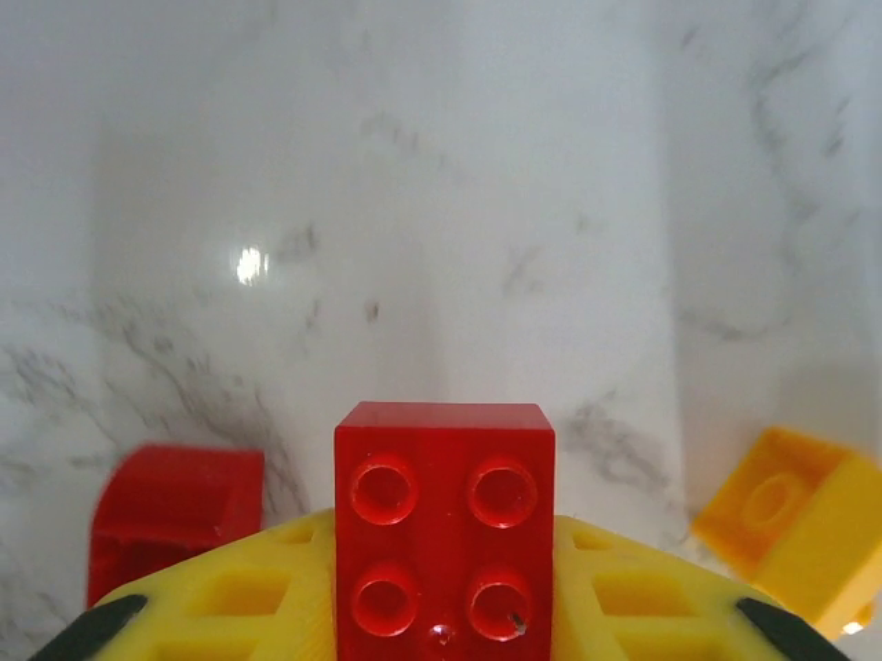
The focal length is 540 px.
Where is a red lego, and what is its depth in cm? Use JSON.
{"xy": [445, 485], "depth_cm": 7.3}
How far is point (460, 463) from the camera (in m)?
0.073
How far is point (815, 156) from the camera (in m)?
0.126
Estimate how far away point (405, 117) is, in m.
0.138
